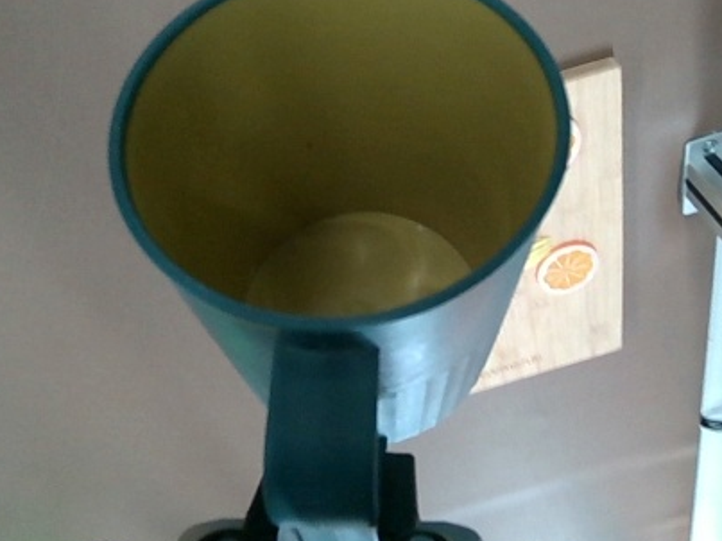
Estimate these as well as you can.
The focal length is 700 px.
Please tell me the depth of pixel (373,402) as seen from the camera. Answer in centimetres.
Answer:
roughly 11 cm
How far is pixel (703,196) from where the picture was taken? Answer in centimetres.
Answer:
roughly 56 cm
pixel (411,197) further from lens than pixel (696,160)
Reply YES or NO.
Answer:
NO
